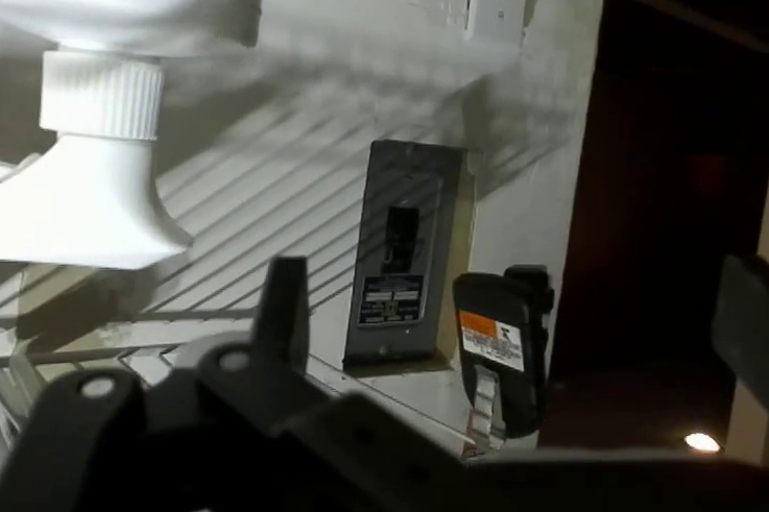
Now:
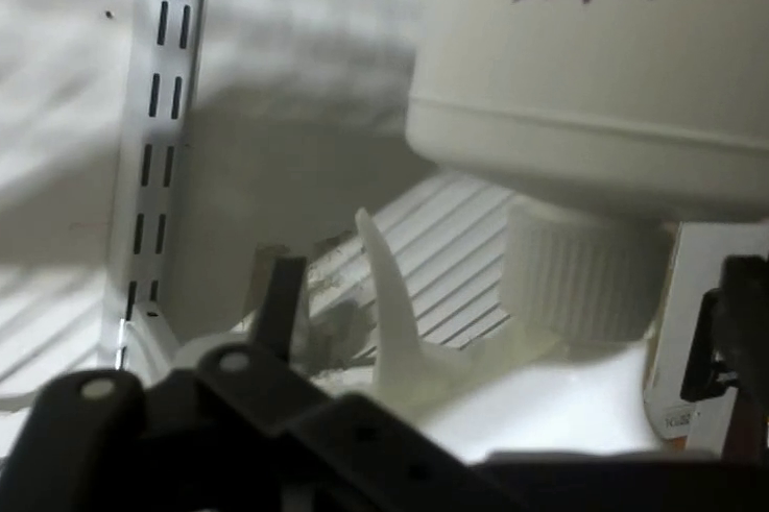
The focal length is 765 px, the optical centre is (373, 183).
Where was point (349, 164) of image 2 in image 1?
hidden
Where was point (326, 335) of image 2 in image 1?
[110, 289]
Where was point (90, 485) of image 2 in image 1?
on the gripper
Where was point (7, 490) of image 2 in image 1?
on the gripper
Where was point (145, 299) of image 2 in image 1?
out of view
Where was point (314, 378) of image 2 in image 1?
[100, 328]
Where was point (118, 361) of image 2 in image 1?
out of view
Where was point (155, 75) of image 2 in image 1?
out of view
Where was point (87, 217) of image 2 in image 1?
out of view
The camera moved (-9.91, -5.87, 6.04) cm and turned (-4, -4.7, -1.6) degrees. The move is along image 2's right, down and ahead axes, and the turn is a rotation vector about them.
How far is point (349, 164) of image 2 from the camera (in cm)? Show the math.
In image 1: hidden, so can't triangulate
Depth by eye ≈ 41.8 cm
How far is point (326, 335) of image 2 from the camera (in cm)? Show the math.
In image 1: (110, 289)
Lens distortion: small
Corrected for the turn = (110, 289) rotated by (4, 4.7, 1.6) degrees = (178, 227)
Shift in x = 178 - 326 = -148 px
Pixels from centre = 178 - 373 = -195 px
Depth = (focal length × move right - pixels from centre × move ahead) / shift = (765 × (-9.91) - (-195) × 6.04) / (-148) = (-7581.15 - (-1177.8)) / (-148) = -6403.35 / (-148) = 43.3 cm
